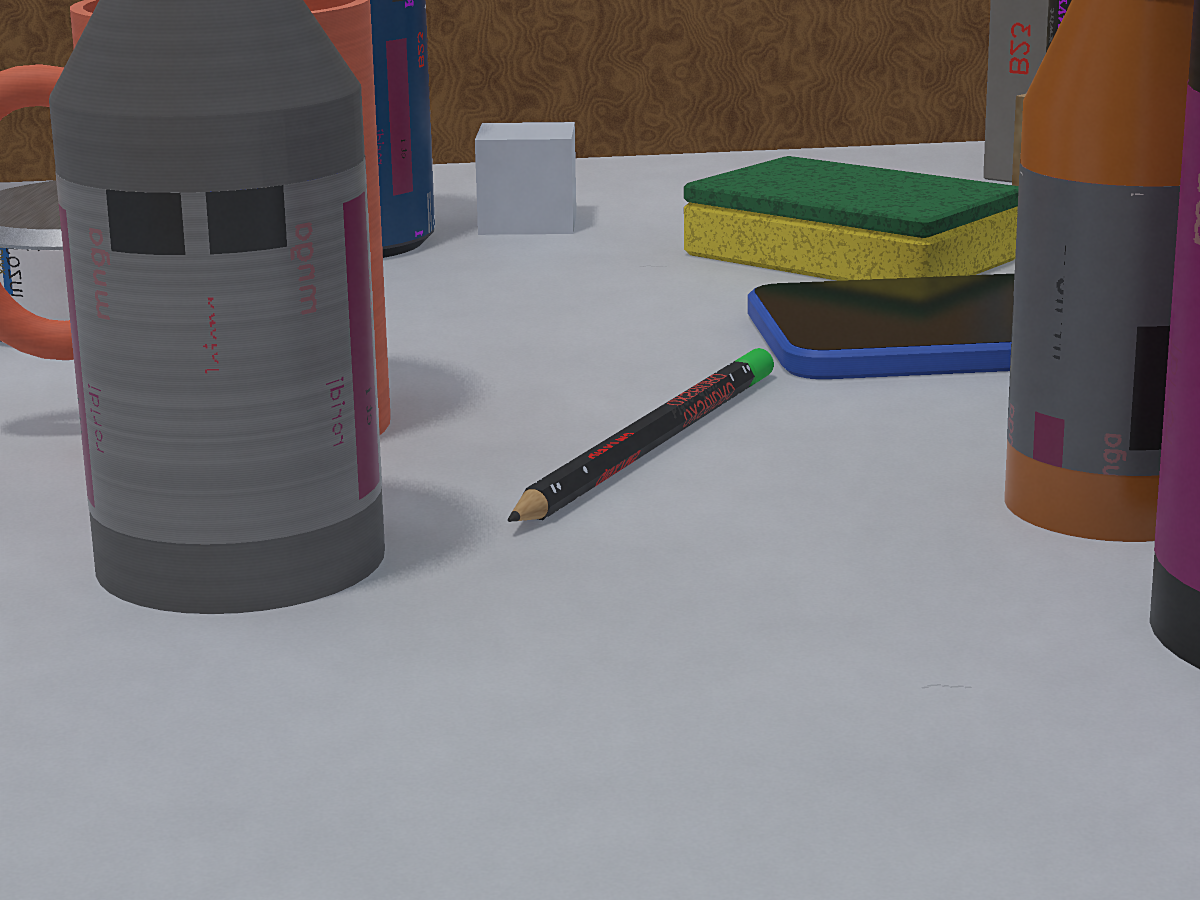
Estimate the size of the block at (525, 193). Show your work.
True size ~ 3.9 cm
Endpoints: (524, 123), (526, 233)
Apparent size = sqrt((526 - 524)**2 + (233 - 123)**2) = 110 px
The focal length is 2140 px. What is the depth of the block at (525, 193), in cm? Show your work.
Distance from the camera = focal length * true size / apparent size = 2140 * 3.9 / 110 = 75.9 cm
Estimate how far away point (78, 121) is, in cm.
40.4
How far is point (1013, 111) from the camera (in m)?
0.808
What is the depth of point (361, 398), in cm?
43.5
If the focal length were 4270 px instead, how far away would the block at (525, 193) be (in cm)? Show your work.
Distance from the camera = focal length * true size / apparent size = 4270 * 3.9 / 110 = 151.4 cm
